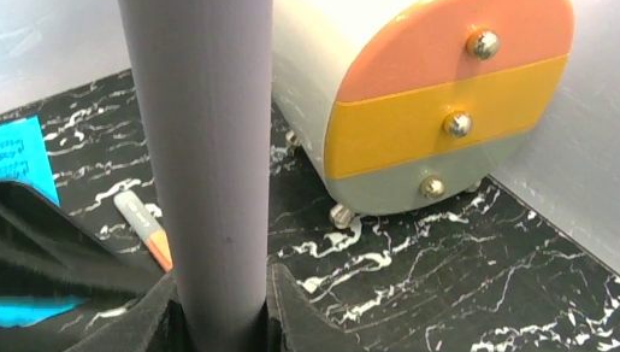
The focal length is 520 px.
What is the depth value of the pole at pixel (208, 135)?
Estimated at 7.2 centimetres.

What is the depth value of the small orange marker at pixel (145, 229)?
Estimated at 50.4 centimetres.

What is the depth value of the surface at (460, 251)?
Estimated at 53.4 centimetres.

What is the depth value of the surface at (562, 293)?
Estimated at 50.7 centimetres.

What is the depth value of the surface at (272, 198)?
Estimated at 56.3 centimetres.

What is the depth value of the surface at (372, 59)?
Estimated at 38.5 centimetres.

